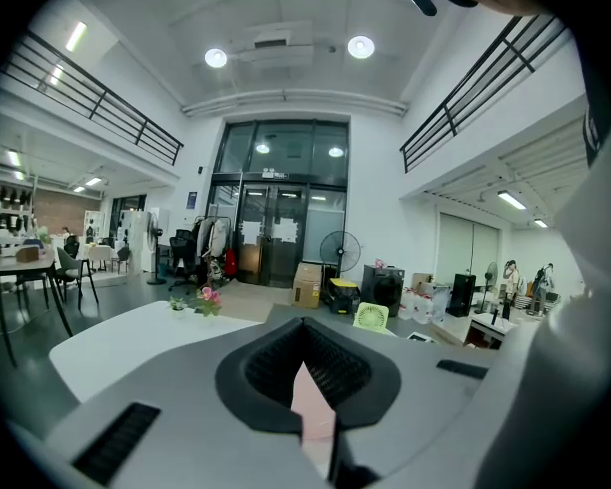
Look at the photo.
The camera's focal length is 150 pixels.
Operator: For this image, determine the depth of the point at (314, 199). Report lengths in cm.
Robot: 398.0 centimetres
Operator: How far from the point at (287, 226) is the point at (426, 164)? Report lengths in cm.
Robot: 352.2 centimetres
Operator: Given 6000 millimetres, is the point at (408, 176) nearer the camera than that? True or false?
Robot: true
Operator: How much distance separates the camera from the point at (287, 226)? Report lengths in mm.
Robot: 3982 millimetres
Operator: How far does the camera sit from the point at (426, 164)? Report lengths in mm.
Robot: 2409 millimetres
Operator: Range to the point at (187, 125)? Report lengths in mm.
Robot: 3773 millimetres
